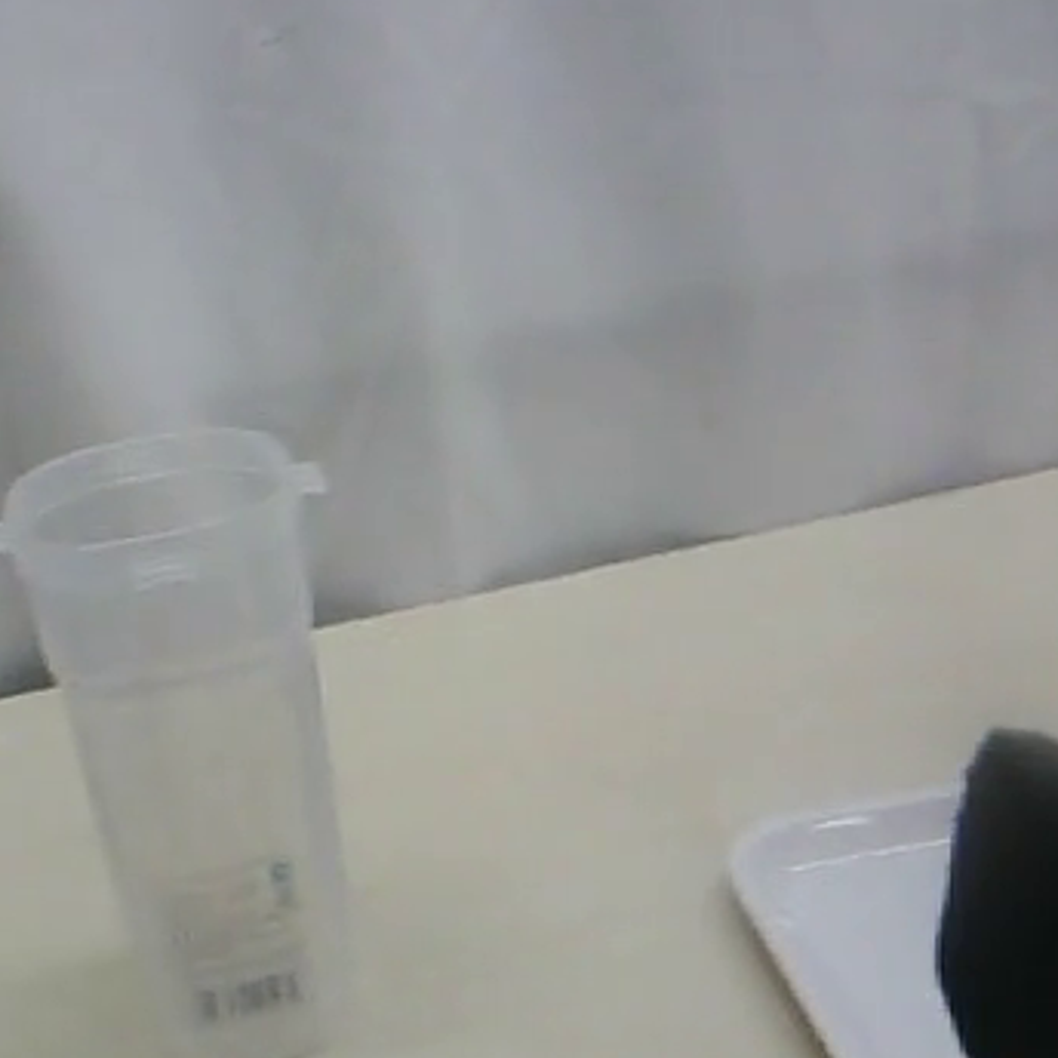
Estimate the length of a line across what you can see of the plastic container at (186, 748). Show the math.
True size ≈ 17.2 cm
Edge pixels: (148, 438), (181, 1049)
Size in pixels = √((181 − 148)² + (1049 − 438)²) = 612 px
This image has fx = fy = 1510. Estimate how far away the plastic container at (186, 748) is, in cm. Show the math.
Distance = focal length × true size ÷ size in pixels = 1510 × 17.2 ÷ 612 = 42.4 cm
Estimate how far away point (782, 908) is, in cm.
46.1
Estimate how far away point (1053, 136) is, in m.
0.684
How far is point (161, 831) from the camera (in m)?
0.400
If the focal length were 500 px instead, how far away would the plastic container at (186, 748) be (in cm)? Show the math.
Distance = focal length × true size ÷ size in pixels = 500 × 17.2 ÷ 612 = 14.1 cm
